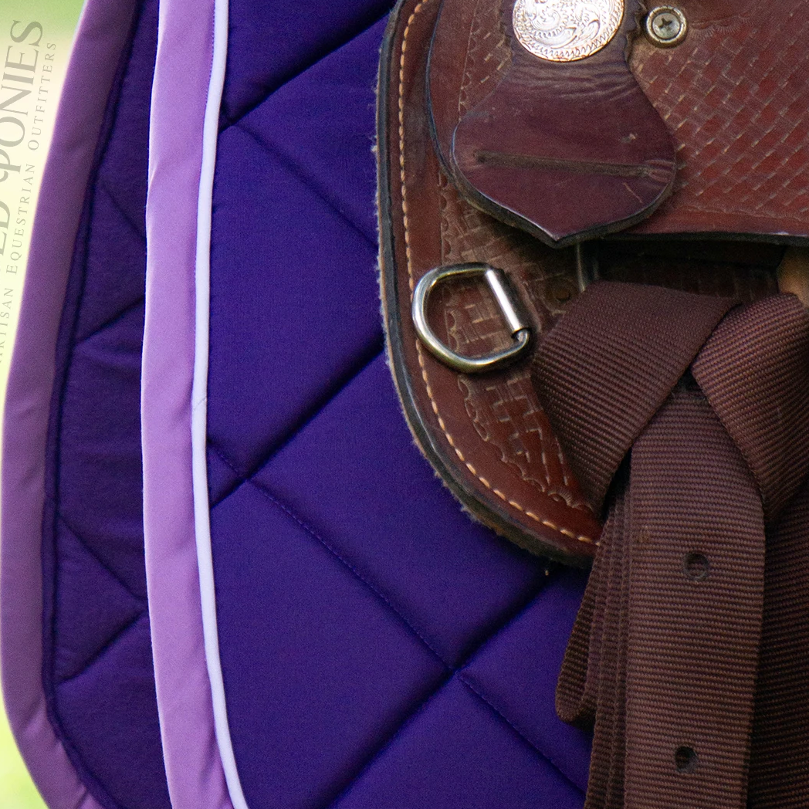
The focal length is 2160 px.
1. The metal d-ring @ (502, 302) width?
4.3cm
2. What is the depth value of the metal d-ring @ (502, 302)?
Somewhere near 74.4cm.
